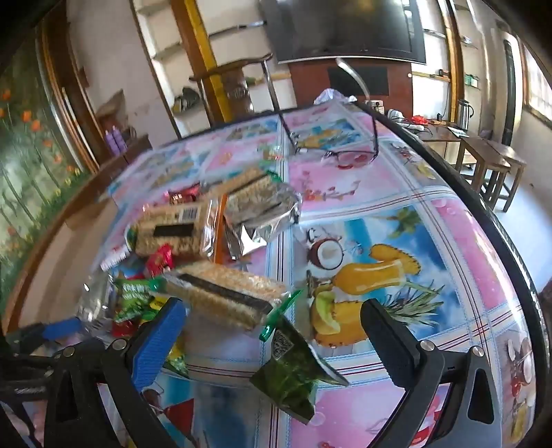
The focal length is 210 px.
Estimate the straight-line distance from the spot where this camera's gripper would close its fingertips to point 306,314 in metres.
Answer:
0.04

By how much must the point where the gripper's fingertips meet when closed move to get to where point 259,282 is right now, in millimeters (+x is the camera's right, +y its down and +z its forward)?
(-11, -5, 19)

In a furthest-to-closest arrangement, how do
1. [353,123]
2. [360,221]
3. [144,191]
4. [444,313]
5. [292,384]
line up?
1. [144,191]
2. [353,123]
3. [360,221]
4. [444,313]
5. [292,384]

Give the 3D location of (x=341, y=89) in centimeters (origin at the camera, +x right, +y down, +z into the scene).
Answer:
(53.3, -114.5, 127.8)

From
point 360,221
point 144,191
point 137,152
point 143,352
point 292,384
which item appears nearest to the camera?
point 143,352

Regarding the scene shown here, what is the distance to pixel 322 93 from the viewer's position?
1.26 meters

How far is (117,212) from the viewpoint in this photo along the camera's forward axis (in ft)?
1.15

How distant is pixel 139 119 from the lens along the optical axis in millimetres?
1354

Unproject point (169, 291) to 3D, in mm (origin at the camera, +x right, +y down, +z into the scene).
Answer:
(-81, 42, 149)

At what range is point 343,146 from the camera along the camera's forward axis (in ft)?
0.98

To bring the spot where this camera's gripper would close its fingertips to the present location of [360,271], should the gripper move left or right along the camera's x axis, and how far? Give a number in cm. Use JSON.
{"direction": "right", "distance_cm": 6.9}

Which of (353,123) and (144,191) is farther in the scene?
(144,191)

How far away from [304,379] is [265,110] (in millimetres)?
1704

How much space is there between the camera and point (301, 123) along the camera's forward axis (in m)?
0.44

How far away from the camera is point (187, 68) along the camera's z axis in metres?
1.09

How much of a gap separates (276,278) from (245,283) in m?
0.04

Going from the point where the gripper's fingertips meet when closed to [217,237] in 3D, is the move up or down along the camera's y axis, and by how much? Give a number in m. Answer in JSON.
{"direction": "up", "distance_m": 0.037}

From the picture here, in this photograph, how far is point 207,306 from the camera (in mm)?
132

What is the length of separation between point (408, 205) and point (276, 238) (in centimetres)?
14.1

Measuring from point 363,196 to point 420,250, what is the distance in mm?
91

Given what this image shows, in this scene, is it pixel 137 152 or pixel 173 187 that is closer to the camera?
pixel 173 187

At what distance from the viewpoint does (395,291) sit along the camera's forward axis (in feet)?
0.45

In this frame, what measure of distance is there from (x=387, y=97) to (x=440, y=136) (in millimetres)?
546

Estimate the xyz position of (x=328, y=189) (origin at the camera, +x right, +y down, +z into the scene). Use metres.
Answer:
(0.067, -0.058, 0.241)

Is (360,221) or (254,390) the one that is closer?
(254,390)

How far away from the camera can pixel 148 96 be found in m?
1.23

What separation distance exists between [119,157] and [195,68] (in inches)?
33.17
